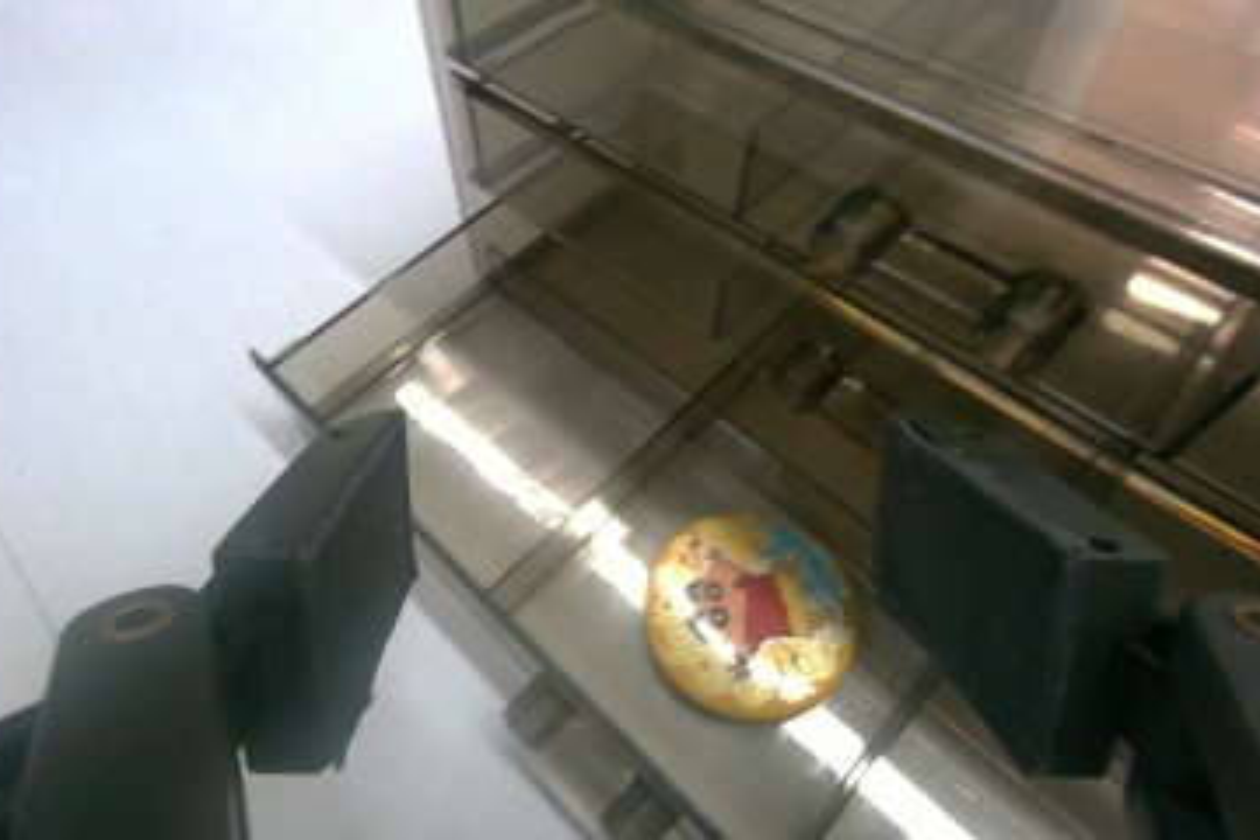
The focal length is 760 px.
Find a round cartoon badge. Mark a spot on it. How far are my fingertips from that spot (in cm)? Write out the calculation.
Where the fingertips would meet: at (636, 463), depth ~ 11.2 cm
Round cartoon badge: at (750, 607), depth ~ 15.6 cm
Ahead = object depth - fingertip depth = 15.6 - 11.2 = 4.4 cm
Right of the fingertips ~ 2.7 cm
Down from the fingertips ~ 3.2 cm
Distance = sqrt(ahead**2 + right**2 + down**2) = sqrt(4.4**2 + 2.7**2 + 3.2**2) = 6.1 cm
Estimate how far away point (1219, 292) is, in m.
0.08
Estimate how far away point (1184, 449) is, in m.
0.10
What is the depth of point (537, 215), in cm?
17.7
